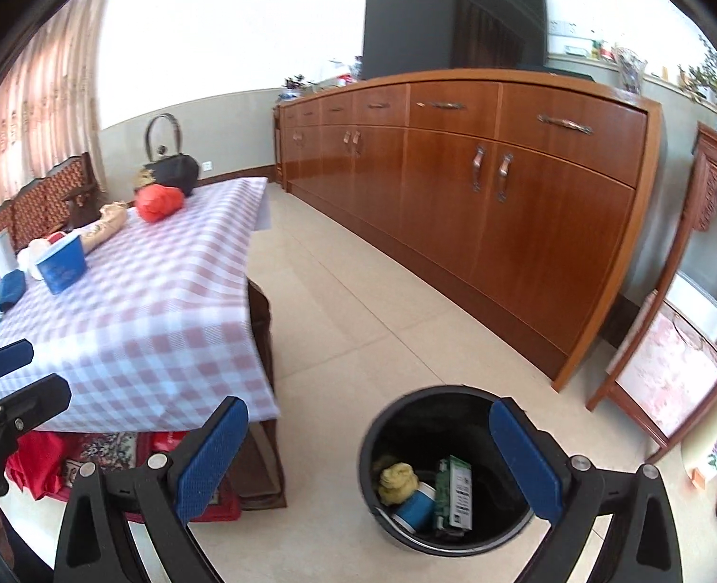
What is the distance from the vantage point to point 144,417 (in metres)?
0.202

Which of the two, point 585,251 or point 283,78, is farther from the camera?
point 283,78

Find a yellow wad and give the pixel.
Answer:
[398,481]

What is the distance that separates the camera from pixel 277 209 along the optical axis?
73.21 inches

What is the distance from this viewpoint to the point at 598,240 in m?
0.462

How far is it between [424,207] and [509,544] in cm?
97.1

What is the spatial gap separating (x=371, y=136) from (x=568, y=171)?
2.683 ft

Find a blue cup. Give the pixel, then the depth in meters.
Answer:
(415, 510), 0.365 meters

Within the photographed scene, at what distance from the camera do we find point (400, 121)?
0.910 m

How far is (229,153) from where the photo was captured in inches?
90.98

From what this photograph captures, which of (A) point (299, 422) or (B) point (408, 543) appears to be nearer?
(B) point (408, 543)

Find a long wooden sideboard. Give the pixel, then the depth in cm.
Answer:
[507, 216], 67.1 cm

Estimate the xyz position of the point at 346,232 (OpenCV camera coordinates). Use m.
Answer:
(-0.063, -0.304, 1.487)

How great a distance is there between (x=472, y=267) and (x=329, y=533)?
784mm

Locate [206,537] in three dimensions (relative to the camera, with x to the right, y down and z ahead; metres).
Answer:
(-0.291, 0.443, 0.335)

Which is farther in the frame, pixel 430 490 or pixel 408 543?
pixel 430 490

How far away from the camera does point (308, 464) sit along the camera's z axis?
498 millimetres

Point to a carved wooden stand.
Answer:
(678, 250)

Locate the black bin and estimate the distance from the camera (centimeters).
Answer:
[436,422], 40.3 centimeters

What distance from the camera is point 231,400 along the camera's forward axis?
9.6 centimetres

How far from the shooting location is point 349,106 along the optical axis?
1.143m

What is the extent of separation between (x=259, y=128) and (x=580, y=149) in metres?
2.644
